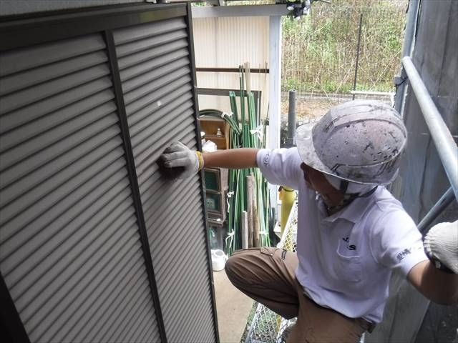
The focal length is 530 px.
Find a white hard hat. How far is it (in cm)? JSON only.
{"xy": [356, 141], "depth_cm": 134.5}
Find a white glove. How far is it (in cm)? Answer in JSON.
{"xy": [443, 245], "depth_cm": 110.8}
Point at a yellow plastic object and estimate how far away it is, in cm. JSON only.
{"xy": [285, 205], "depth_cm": 334.0}
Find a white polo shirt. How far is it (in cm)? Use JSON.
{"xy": [346, 242], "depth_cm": 149.0}
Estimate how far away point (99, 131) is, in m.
1.305
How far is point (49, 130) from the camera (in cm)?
117.2
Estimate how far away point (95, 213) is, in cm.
134.0
